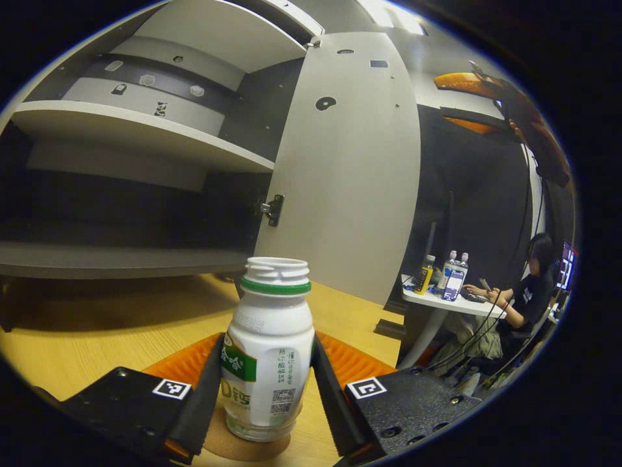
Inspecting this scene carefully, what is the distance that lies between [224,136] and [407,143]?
0.468 metres

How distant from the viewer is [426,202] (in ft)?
3.962

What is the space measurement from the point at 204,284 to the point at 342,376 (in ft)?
1.471

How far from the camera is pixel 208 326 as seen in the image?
277mm

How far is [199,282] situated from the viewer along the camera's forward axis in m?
0.435

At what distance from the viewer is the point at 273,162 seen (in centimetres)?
37.1

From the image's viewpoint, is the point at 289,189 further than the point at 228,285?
No

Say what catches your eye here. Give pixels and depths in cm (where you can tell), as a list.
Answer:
- white side table (438,301): 72.7 cm
- light yellowish wood-grain table (101,331)
- brown cork-looking coaster (237,445)
- bottle (268,354): 8.4 cm

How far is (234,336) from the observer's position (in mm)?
89

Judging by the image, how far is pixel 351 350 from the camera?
10.7cm

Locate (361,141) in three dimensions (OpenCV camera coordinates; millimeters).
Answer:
(83, -158, 284)

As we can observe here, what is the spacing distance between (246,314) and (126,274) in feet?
0.625

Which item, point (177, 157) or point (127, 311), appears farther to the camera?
point (177, 157)

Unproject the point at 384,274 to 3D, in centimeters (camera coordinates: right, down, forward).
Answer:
(10.1, 6.0, 26.3)

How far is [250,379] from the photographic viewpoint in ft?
0.263

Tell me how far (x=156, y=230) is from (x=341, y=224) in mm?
410

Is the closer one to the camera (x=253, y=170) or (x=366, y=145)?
(x=366, y=145)

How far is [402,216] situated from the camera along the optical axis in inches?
10.05
